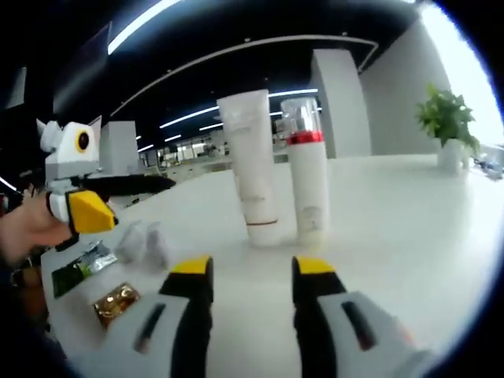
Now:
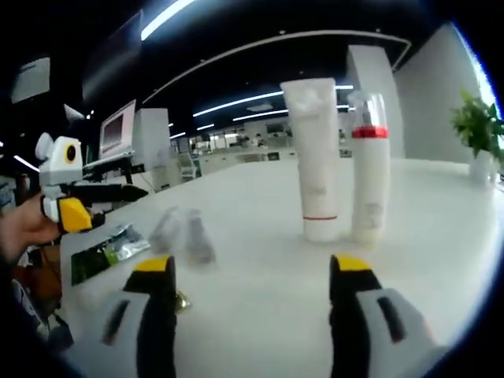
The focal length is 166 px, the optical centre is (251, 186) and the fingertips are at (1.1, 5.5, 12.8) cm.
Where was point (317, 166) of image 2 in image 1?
[252, 175]
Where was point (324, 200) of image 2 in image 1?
[262, 206]
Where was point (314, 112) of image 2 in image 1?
[246, 124]
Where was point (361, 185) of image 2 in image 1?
[298, 189]
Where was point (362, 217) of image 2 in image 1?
[302, 220]
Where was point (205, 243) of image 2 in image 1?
[160, 254]
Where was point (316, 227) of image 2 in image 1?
[259, 233]
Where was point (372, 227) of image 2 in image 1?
[313, 229]
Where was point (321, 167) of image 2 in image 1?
[256, 175]
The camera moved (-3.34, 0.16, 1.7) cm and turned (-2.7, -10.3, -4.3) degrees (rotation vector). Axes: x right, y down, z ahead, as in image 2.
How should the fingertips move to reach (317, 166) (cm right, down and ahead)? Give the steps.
Match in image 1: (252, 175)
Lens distortion: too large to triangulate
Estimated depth: about 15.9 cm
Right of the camera: about 6.8 cm
Down from the camera: about -2.1 cm
From the fingertips = (right, down, depth) - fingertips = (6.8, -2.1, 15.9) - (1.1, 5.5, 12.8) = (5.7, -7.6, 3.1) cm
Is that point where the fingertips would close? no
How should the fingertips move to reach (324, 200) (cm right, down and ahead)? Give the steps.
Match in image 1: (262, 206)
Lens distortion: too large to triangulate
Estimated depth: about 16.5 cm
Right of the camera: about 7.8 cm
Down from the camera: about 1.5 cm
From the fingertips = (right, down, depth) - fingertips = (7.8, 1.5, 16.5) - (1.1, 5.5, 12.8) = (6.7, -4.0, 3.7) cm
Is that point where the fingertips would close? no
